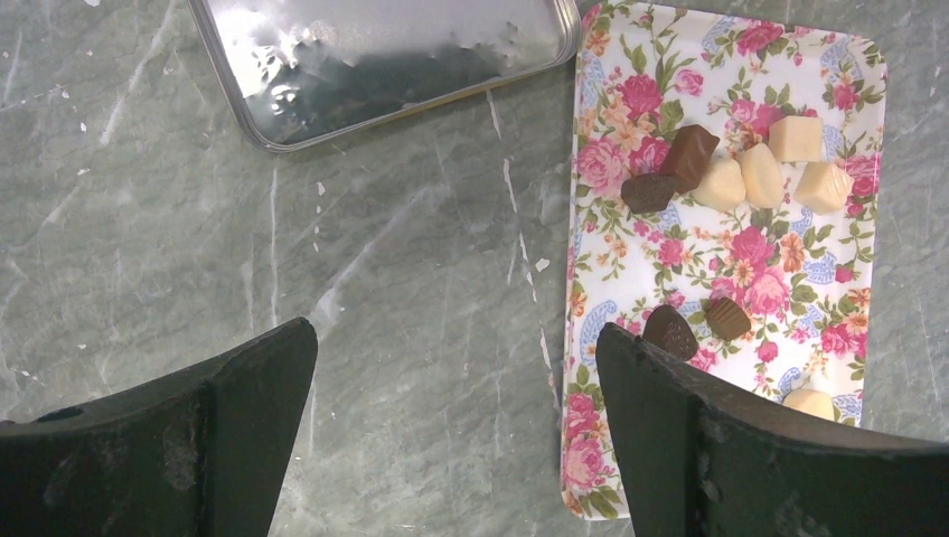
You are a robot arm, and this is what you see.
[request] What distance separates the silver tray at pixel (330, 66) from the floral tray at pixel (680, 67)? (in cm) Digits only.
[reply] 20.3
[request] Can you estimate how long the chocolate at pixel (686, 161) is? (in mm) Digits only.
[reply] 35
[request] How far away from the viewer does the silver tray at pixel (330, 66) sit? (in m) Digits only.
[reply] 0.247
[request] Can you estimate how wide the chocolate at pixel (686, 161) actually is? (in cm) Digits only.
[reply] 2.3
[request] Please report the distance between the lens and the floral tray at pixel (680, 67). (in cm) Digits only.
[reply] 28.9
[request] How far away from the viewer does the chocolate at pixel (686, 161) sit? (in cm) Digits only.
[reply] 27.7
